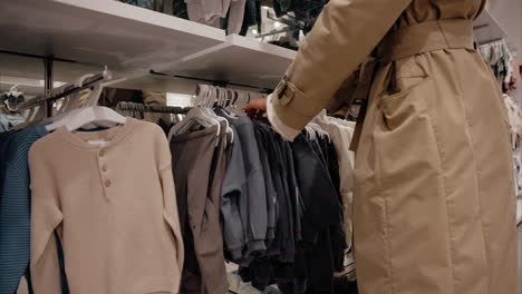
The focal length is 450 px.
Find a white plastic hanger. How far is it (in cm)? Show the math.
Position in the image: (89, 115)
Edges: (46, 126), (123, 116)
Size in the image = sqrt((123 - 46)^2 + (126 - 116)^2) = 78 px
Physical size: about 22.6 cm
Depth = focal length * physical size / size in the image = 450 * 22.6 / 78 = 130.4 cm
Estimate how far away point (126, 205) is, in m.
1.260
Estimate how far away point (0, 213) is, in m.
1.123
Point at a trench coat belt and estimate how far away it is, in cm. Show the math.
Position in the image: (408, 49)
Edges: (356, 95), (467, 19)
Size in the image = sqrt((467 - 356)^2 + (95 - 19)^2) = 135 px
Physical size: about 34.2 cm
Depth = focal length * physical size / size in the image = 450 * 34.2 / 135 = 114.0 cm
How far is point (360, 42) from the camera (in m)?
1.095
